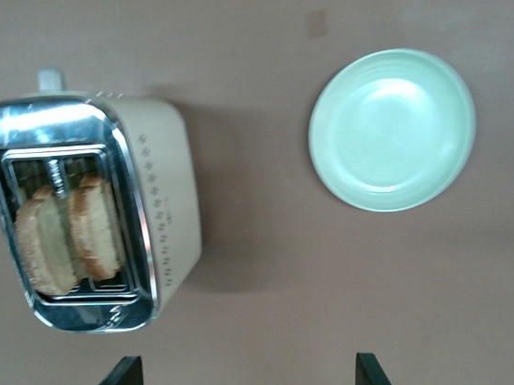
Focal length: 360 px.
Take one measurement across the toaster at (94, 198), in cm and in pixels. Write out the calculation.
True span ≈ 24.6 cm
Opposite edges: (71, 92), (124, 331)
Span in pixels = √((124 - 71)² + (331 - 92)²) = 245 px
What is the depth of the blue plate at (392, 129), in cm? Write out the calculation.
True span ≈ 20.6 cm
Opposite edges: (310, 130), (474, 130)
Span in pixels = 474 - 310 = 164 px
Distance = focal length · true span / span in pixels = 360 · 20.6 / 164 = 45.2 cm
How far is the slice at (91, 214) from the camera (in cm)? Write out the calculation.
True span ≈ 9.8 cm
Opposite edges: (83, 177), (106, 279)
Span in pixels = √((106 - 83)² + (279 - 177)²) = 105 px
Distance = focal length · true span / span in pixels = 360 · 9.8 / 105 = 33.6 cm
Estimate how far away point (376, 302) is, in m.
0.555
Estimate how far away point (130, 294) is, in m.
0.378
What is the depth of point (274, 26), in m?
0.448
